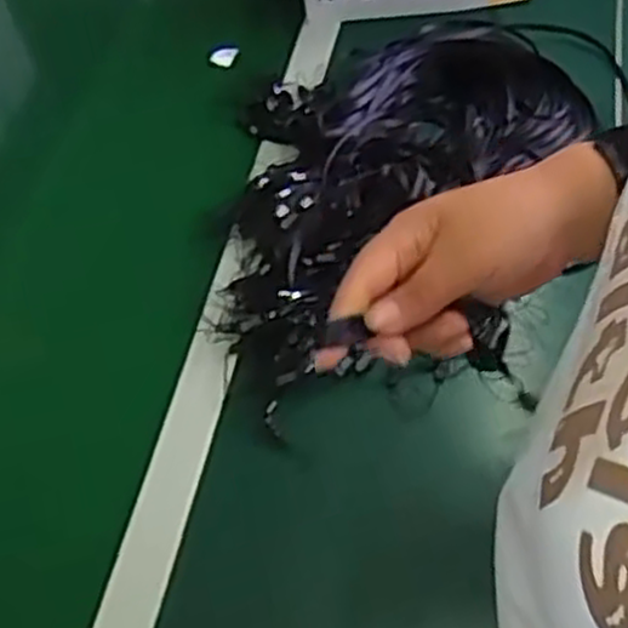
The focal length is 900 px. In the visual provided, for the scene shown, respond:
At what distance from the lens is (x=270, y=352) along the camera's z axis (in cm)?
73.2

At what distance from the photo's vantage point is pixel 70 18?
4.563 ft

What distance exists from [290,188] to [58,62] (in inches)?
29.71

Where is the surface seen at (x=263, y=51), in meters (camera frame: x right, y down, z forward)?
(-0.056, -0.291, 0.983)

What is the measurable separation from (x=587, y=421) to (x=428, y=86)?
2.150 ft

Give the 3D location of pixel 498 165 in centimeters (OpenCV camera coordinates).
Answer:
(17.0, -13.6, 80.8)

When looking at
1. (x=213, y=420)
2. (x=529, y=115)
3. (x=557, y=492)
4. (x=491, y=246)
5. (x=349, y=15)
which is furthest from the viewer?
(x=349, y=15)

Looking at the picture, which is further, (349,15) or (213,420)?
(349,15)

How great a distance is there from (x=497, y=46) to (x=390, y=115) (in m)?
0.16

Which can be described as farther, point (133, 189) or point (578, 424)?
point (133, 189)

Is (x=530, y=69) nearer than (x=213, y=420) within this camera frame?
No

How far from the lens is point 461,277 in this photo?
0.41m

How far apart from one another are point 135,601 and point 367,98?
1.568 feet

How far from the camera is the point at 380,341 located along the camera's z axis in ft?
1.38

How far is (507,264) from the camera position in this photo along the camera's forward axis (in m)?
0.41

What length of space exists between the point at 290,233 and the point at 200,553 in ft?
0.89

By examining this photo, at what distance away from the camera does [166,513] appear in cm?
68.9

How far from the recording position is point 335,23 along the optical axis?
3.193 feet

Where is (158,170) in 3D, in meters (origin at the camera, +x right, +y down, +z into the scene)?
(-0.183, -0.170, 1.062)

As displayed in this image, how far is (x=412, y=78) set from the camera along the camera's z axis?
2.855 ft

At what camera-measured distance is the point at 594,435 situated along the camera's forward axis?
0.26m

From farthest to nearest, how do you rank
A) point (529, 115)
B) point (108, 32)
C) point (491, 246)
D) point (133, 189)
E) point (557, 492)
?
point (108, 32) → point (133, 189) → point (529, 115) → point (491, 246) → point (557, 492)

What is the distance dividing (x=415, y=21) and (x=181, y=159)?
316 mm
